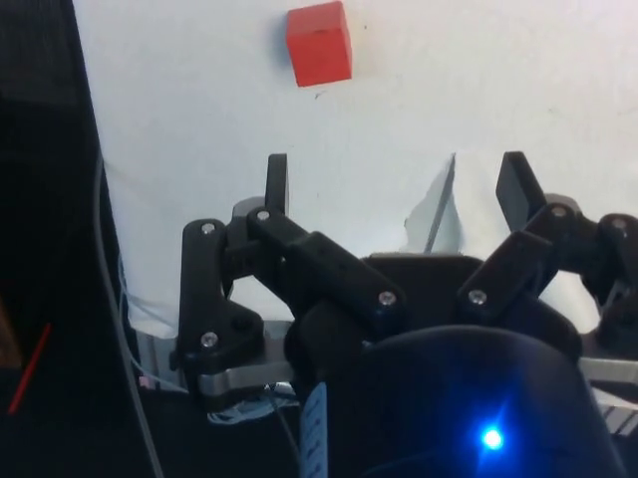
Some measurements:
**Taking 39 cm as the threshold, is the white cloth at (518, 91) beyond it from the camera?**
yes

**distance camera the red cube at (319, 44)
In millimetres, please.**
Its depth is about 510 mm.

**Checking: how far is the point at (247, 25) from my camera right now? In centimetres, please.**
Roughly 55.7 cm.

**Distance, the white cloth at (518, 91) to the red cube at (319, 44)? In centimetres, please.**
About 20.7 cm.

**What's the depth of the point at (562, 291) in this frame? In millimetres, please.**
Its depth is about 770 mm.

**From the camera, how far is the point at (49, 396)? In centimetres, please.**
Approximately 99.4 cm.

